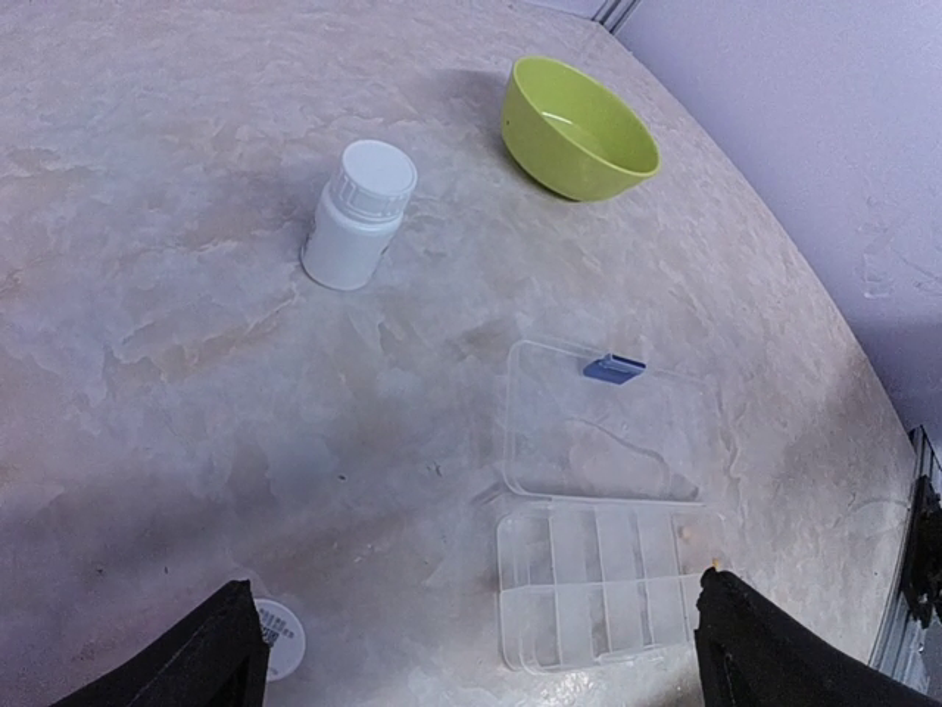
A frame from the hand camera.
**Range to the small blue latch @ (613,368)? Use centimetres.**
24.0 centimetres

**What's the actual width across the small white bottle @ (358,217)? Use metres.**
0.031 metres

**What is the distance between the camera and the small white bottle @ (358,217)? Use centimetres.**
17.6 centimetres

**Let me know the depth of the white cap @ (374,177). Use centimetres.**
17.0 centimetres

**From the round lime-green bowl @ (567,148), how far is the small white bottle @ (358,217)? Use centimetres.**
14.3 centimetres

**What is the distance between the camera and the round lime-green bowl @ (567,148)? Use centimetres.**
26.6 centimetres

